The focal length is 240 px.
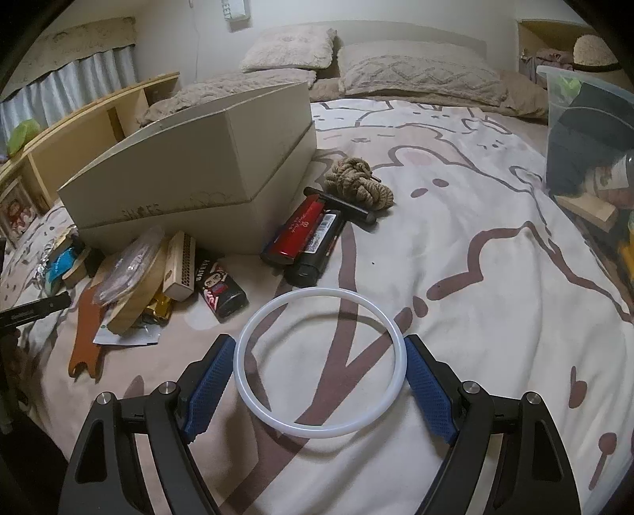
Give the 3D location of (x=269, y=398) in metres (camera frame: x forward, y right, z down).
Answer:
(0.112, -0.025, 0.064)

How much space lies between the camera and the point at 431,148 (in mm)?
328

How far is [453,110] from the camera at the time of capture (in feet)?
1.783

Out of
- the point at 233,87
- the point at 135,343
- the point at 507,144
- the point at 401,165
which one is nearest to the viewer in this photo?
the point at 135,343

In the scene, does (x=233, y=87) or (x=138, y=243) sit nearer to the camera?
(x=138, y=243)

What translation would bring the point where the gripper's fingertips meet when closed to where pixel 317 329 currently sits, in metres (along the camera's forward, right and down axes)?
(0.012, -0.002, -0.004)

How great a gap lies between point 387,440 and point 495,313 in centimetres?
10.1

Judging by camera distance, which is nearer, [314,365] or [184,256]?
[314,365]

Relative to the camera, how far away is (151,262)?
0.514ft

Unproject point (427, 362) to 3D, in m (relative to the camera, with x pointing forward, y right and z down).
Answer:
(0.087, 0.043, 0.036)

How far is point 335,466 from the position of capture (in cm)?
8.3

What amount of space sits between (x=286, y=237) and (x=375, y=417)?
137mm

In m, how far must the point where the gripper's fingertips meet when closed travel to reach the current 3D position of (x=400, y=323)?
0.046

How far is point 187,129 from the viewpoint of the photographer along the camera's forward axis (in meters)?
0.123

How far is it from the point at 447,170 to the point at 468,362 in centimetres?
25.7

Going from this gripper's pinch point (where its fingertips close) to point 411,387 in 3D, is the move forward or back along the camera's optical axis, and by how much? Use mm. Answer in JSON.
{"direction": "back", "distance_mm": 30}

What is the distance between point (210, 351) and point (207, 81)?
1.143m

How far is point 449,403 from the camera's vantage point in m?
0.063

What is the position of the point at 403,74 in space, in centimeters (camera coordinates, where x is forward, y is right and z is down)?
(61.5, 29.9, -70.2)

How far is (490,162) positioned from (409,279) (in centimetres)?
30.5

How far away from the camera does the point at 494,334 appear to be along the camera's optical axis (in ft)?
0.376

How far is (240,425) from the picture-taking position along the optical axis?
3.98 inches

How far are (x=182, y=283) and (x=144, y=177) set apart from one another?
0.097m

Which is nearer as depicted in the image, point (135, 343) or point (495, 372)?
point (495, 372)

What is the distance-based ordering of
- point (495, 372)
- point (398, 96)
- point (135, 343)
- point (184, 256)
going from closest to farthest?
point (495, 372)
point (135, 343)
point (184, 256)
point (398, 96)

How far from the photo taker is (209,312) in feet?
0.518

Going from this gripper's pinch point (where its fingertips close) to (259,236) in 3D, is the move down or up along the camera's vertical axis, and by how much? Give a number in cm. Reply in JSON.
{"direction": "up", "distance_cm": 6.5}
